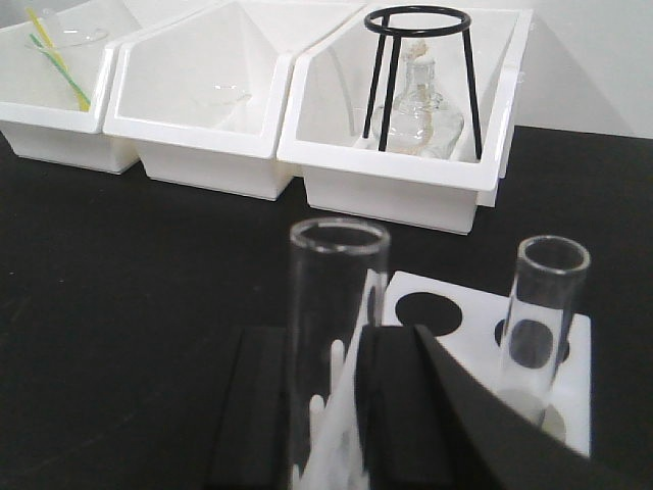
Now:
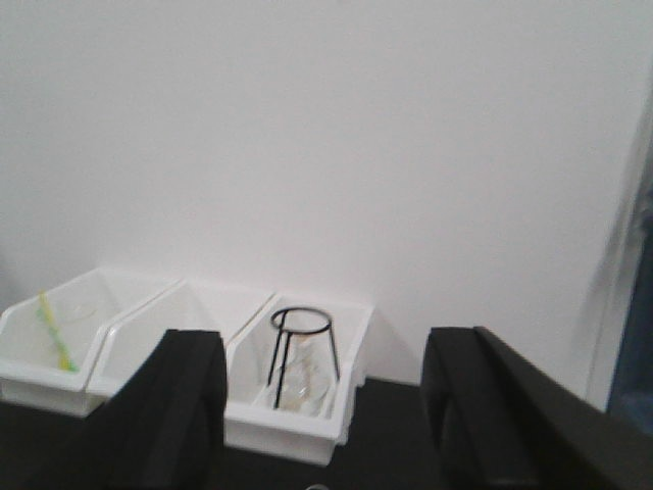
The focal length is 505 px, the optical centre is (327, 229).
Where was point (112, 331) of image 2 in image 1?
[124, 51]
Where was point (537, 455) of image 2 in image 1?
on the gripper
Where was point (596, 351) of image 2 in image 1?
out of view
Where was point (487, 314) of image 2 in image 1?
out of view
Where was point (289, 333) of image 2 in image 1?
[397, 37]
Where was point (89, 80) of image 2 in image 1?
out of view
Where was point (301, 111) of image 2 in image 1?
out of view
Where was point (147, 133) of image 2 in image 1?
out of view
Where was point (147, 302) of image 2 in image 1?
[176, 22]
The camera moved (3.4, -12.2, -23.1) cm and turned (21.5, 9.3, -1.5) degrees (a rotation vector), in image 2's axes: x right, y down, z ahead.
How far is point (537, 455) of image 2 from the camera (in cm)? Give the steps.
Match in image 1: it moves with the camera, so can't triangulate
Depth by eye ≈ 7.7 cm
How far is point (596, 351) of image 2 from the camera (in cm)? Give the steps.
Match in image 1: out of view, so can't triangulate
Depth by eye ≈ 70.7 cm
